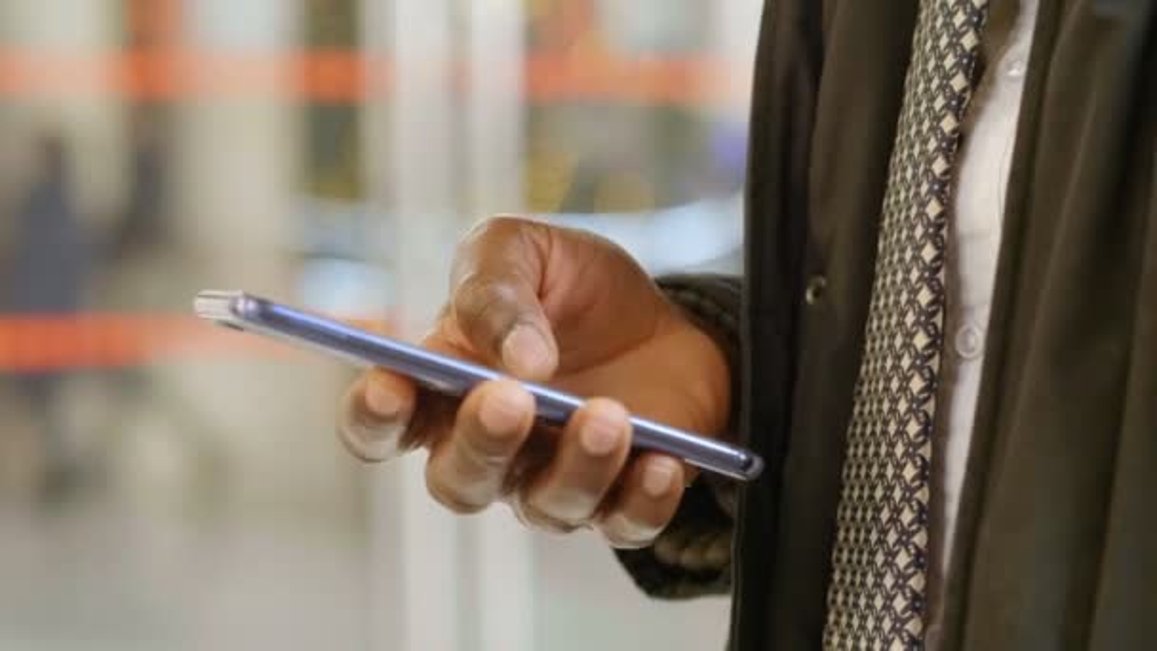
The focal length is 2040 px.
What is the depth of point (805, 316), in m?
0.605
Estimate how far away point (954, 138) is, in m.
0.549
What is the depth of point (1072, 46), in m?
0.502
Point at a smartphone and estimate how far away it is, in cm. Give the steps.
Location: (450, 374)
Endpoints: (198, 297), (762, 469)
Size in the image = √((762 - 198)² + (469 - 297)²) = 590 px
Actual size ≈ 15.0 cm
Distance from the camera = focal length × actual size / size in the image = 2040 × 15.0 / 590 = 51.9 cm
